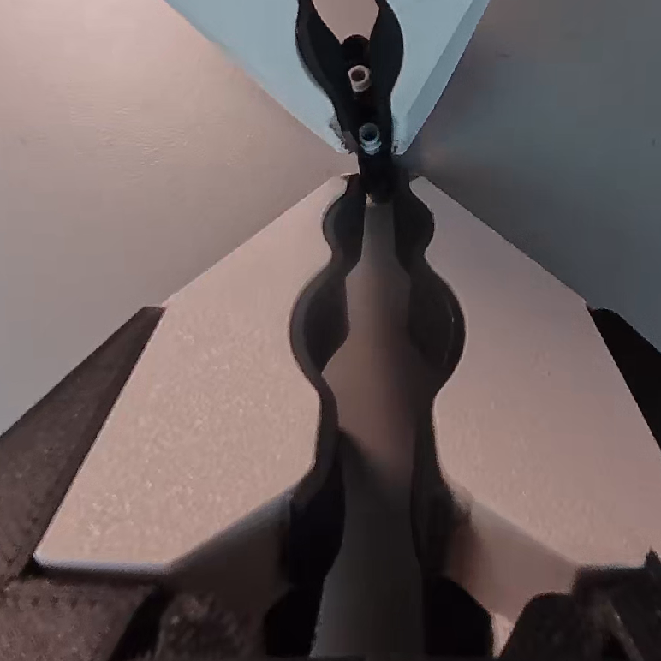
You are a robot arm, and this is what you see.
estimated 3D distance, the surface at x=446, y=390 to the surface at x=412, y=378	6 centimetres
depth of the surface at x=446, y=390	8 centimetres
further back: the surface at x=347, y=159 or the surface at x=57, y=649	The surface at x=347, y=159
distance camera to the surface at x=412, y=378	15 centimetres
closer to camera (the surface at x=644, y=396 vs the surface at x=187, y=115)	The surface at x=644, y=396
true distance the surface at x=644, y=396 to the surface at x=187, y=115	13 centimetres
